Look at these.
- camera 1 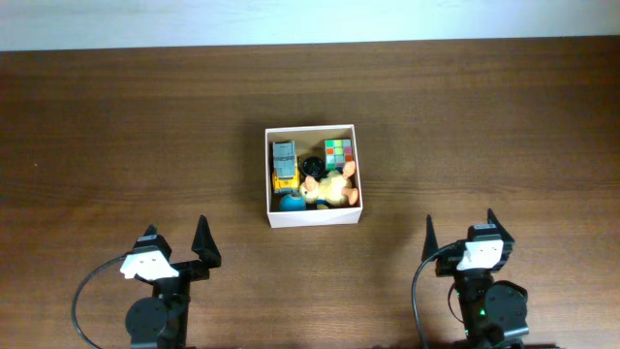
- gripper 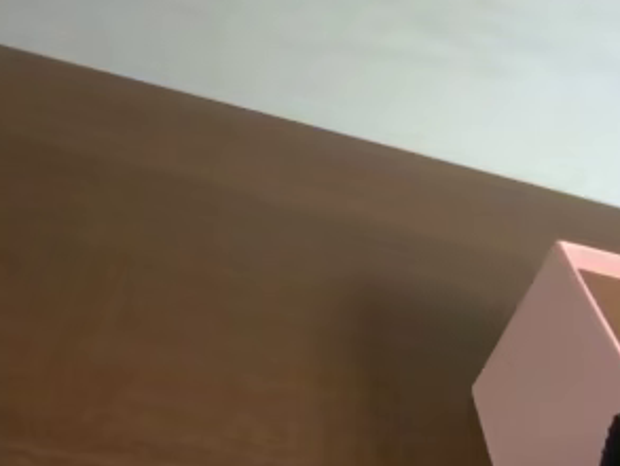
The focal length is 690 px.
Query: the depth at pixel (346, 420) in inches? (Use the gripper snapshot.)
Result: 13.4 inches
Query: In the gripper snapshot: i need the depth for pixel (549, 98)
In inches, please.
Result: 24.2 inches
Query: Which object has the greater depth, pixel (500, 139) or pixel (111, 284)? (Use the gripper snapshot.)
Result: Pixel (500, 139)
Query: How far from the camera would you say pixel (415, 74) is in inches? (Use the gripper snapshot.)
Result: 23.7 inches
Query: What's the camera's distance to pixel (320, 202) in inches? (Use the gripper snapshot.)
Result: 20.2 inches
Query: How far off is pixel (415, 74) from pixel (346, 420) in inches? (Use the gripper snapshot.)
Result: 14.0 inches
